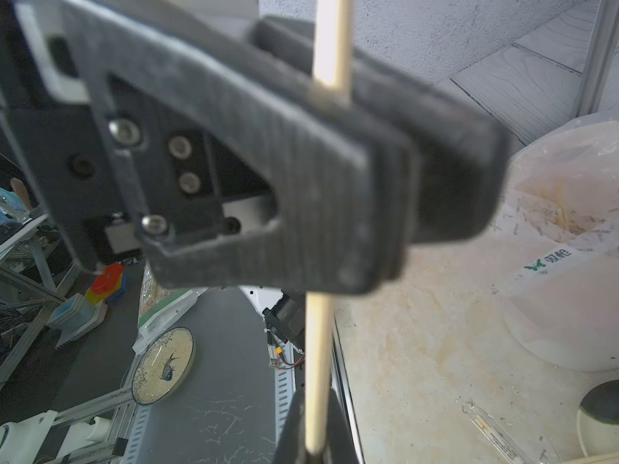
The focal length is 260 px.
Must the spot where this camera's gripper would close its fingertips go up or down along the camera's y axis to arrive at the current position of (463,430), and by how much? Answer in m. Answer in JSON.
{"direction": "down", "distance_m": 0.204}

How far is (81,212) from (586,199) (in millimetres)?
431

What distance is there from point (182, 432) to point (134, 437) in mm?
133

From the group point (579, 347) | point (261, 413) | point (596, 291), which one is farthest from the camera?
point (261, 413)

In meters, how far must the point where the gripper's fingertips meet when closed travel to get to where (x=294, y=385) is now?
0.442

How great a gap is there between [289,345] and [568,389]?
43.9 centimetres

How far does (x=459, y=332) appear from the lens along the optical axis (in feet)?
1.398

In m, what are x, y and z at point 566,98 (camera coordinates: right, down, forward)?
(0.578, -0.280, 0.586)

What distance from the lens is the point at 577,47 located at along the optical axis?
53.1cm

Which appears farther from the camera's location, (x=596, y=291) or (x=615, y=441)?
(x=615, y=441)

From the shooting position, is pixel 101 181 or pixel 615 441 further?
pixel 615 441

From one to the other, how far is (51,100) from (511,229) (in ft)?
1.043

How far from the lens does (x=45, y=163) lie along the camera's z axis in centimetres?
7.0

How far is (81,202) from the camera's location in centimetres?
7.7

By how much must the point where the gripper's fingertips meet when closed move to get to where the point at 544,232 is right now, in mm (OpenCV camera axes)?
(222, -55, 151)

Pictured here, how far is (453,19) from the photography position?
0.491 metres

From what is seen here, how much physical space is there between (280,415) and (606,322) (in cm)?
45.8

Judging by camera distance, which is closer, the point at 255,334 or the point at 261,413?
the point at 261,413

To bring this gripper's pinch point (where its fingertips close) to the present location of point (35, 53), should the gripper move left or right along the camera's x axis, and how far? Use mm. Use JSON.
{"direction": "left", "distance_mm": 63}

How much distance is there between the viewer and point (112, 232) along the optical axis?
0.085 metres

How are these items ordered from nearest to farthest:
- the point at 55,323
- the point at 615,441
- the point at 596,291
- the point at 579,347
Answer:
the point at 596,291
the point at 579,347
the point at 615,441
the point at 55,323

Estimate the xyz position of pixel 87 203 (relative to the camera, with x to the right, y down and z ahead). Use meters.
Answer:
(-0.064, -0.008, 0.078)

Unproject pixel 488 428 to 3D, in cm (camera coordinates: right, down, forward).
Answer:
(24.5, 25.0, 33.4)

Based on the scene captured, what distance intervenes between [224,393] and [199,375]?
9.3 centimetres

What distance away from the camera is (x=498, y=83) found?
1.842 feet

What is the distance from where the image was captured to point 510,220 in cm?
25.1

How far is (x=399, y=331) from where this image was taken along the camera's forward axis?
1.535 feet
